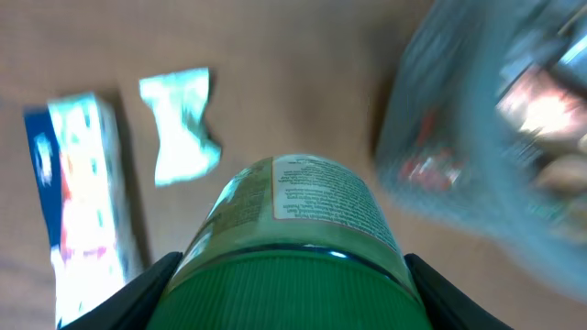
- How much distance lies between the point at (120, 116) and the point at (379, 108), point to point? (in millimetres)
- roughly 346 mm
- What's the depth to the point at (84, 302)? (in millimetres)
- roughly 300 mm
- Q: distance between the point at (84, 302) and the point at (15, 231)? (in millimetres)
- roughly 145 mm
